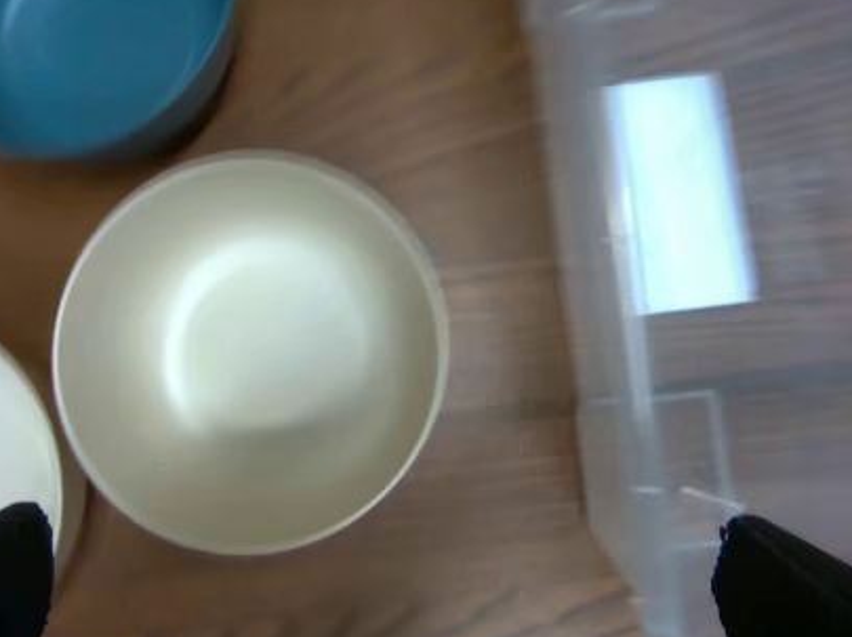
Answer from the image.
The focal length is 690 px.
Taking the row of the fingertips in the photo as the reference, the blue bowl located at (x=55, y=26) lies above it.
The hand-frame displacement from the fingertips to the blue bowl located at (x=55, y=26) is 184 mm to the left, 43 mm up and 332 mm forward.
